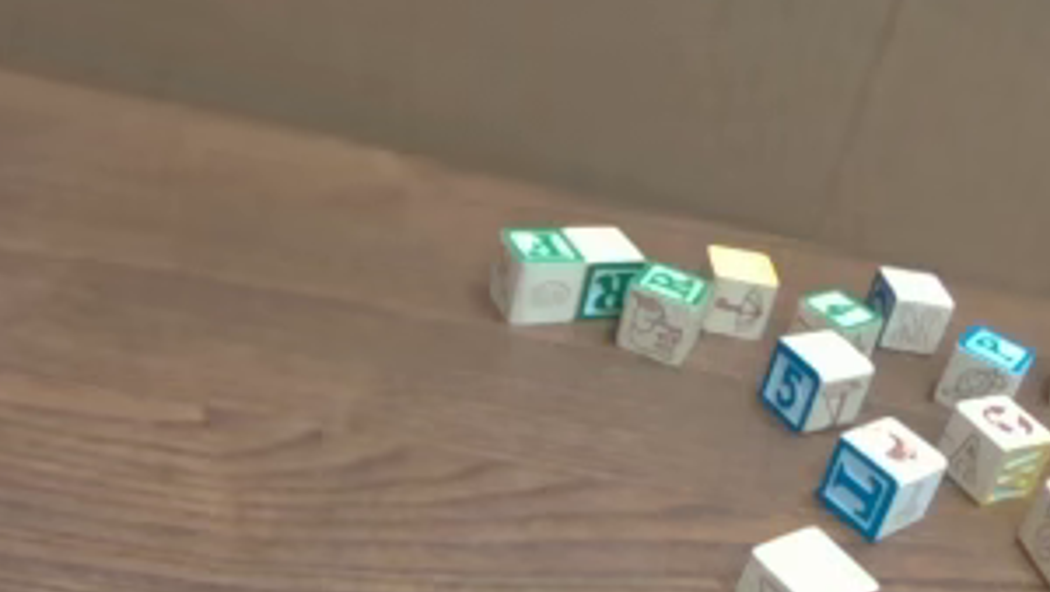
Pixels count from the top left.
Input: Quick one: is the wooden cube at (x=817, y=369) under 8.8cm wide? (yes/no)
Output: yes
